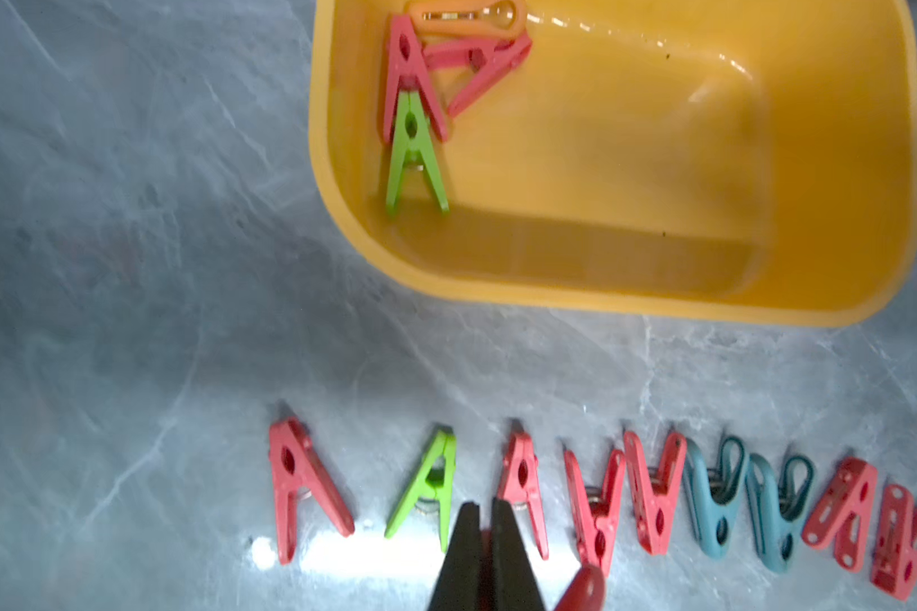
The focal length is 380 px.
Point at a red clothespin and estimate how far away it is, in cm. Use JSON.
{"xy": [908, 530], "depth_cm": 21.6}
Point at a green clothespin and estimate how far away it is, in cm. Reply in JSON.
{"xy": [431, 485], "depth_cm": 17.5}
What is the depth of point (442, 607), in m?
0.062
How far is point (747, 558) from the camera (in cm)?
20.9
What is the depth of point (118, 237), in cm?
16.5
